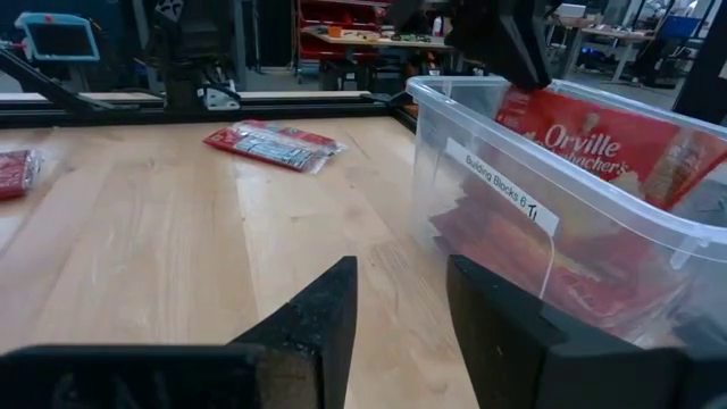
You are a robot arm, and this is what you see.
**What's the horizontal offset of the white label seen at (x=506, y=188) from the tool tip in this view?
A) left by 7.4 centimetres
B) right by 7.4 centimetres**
B) right by 7.4 centimetres

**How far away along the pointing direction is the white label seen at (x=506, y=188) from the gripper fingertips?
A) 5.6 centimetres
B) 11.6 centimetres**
B) 11.6 centimetres

